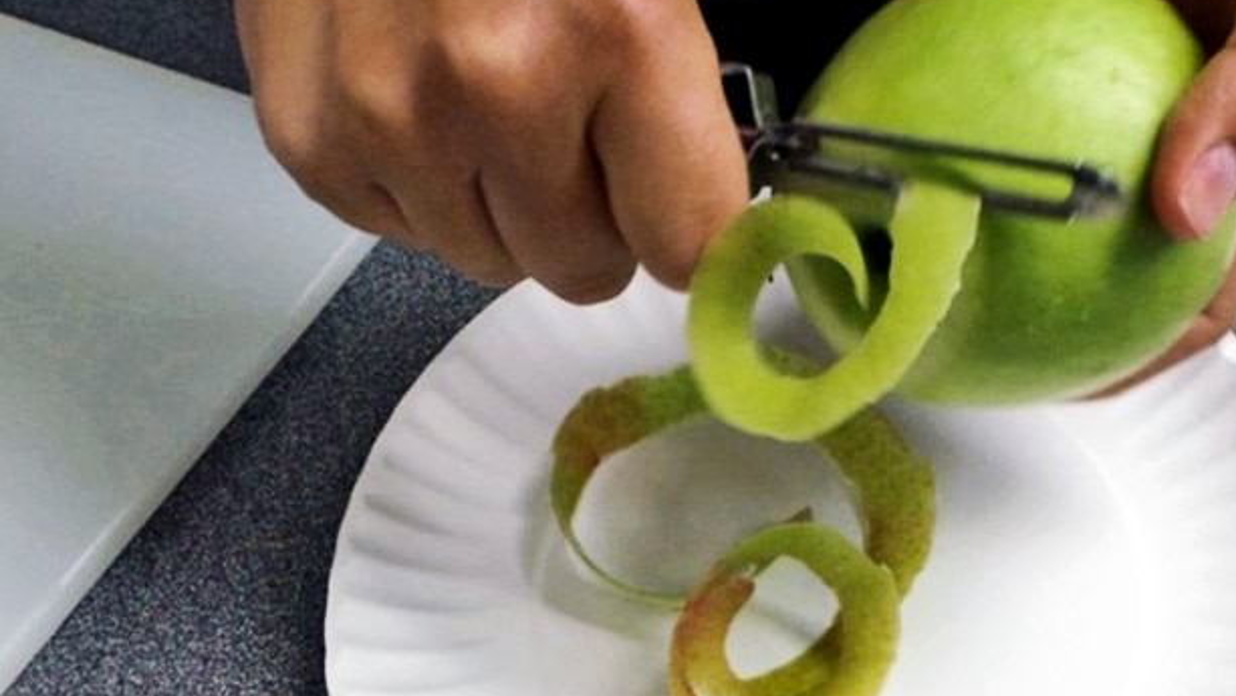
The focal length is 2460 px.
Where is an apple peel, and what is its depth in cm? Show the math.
Pixel: (728, 582)
Edge pixels: (603, 388), (882, 678)
Size in the image = √((882 − 603)² + (678 − 388)²) = 402 px
Real size ≈ 8.3 cm
Depth = focal length × real size ÷ size in the image = 2460 × 8.3 ÷ 402 = 50.8 cm
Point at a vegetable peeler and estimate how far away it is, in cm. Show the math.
Pixel: (809, 156)
Edge pixels: (736, 120), (1120, 204)
Size in the image = √((1120 − 736)² + (204 − 120)²) = 393 px
Real size ≈ 7.2 cm
Depth = focal length × real size ÷ size in the image = 2460 × 7.2 ÷ 393 = 45.1 cm
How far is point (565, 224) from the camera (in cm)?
46.1
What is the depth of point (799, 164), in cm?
45.1
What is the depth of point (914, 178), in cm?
43.2
